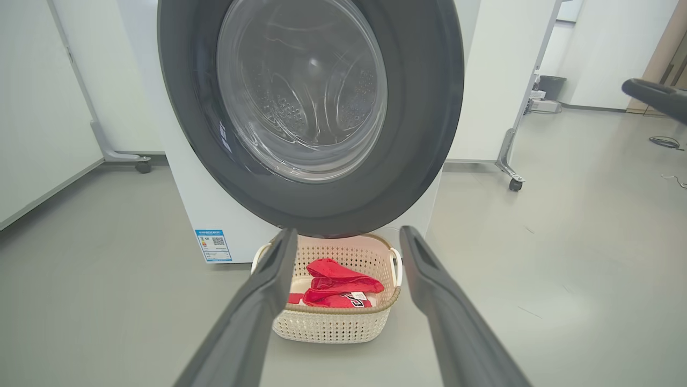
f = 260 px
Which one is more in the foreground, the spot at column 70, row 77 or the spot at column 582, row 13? spot at column 70, row 77
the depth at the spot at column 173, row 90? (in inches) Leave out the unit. 19.1
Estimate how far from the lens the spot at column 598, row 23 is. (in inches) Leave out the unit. 99.8
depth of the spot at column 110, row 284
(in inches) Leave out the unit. 22.7
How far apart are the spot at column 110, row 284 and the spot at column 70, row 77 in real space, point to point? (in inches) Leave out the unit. 31.7
